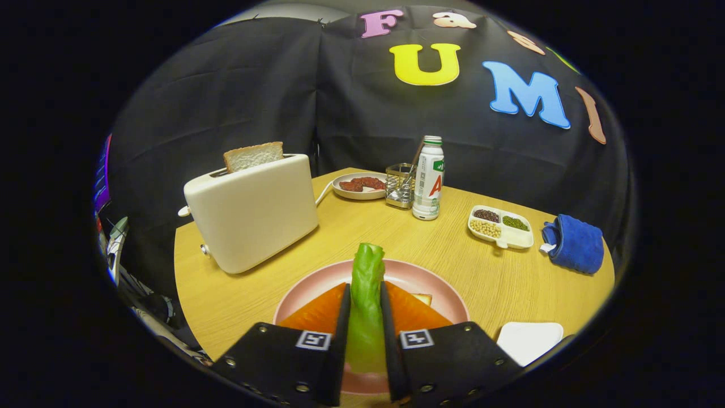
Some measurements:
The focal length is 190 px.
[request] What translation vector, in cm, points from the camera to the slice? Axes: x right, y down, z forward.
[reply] (-17.3, -9.5, 23.1)
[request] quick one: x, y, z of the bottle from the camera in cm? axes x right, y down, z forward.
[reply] (12.1, -7.4, 35.5)
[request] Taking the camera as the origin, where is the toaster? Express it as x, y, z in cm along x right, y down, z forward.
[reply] (-16.6, 0.3, 22.9)
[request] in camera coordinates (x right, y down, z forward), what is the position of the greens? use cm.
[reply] (-0.2, 7.2, 11.7)
